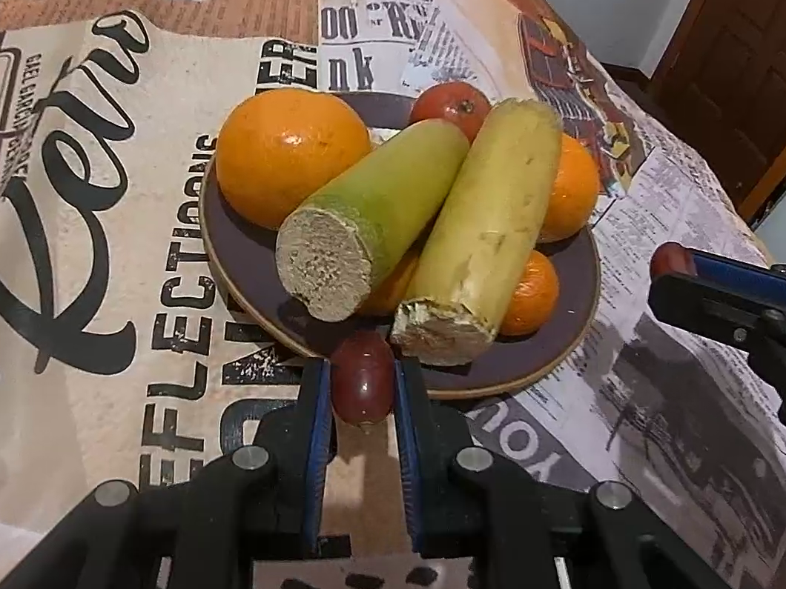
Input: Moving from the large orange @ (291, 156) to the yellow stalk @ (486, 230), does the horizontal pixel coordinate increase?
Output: yes
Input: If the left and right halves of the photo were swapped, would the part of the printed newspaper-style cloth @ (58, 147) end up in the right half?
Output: yes
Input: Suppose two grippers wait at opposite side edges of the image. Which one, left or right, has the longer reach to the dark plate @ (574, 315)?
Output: left
